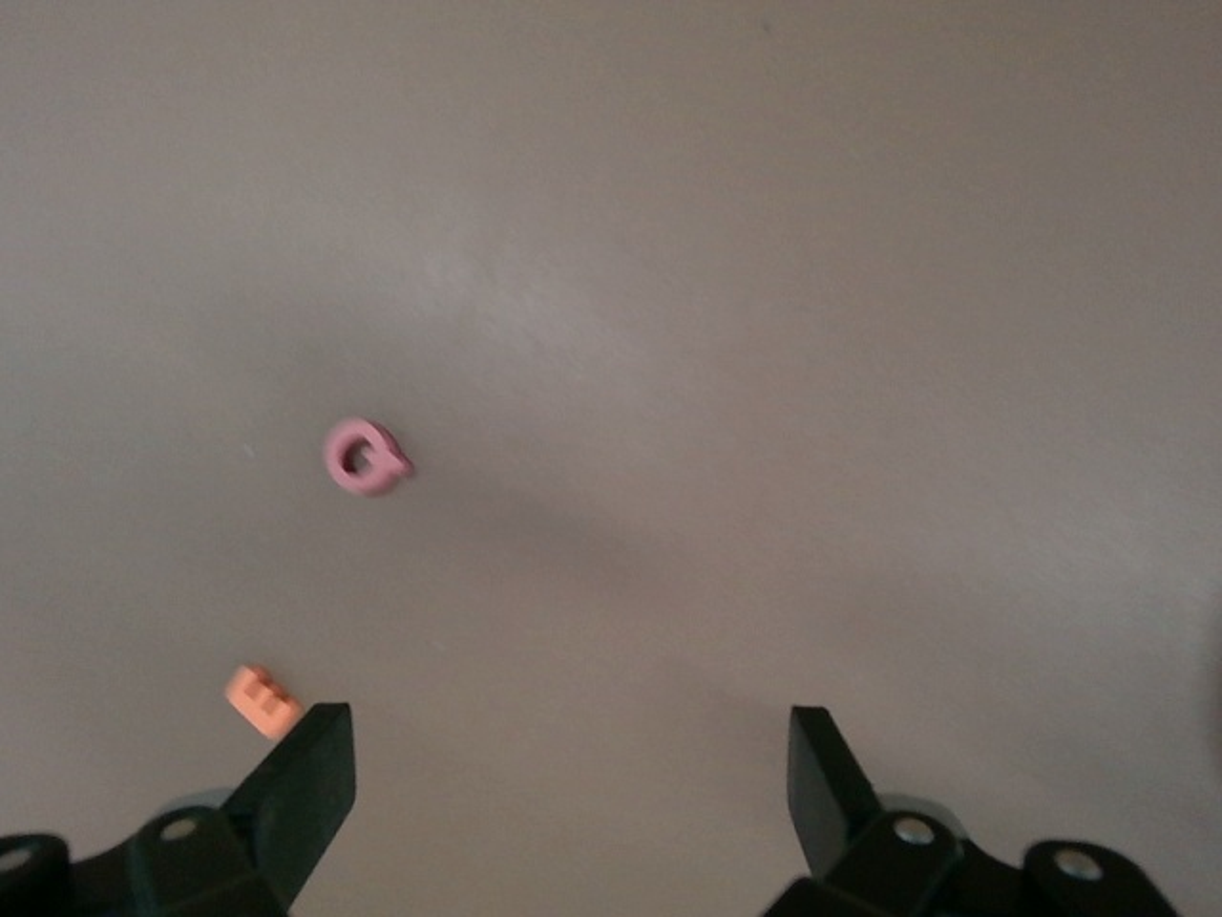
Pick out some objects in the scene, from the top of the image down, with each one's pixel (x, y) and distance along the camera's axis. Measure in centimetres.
pink ring: [363, 457]; 34.8 cm
orange toy brick: [252, 690]; 35.5 cm

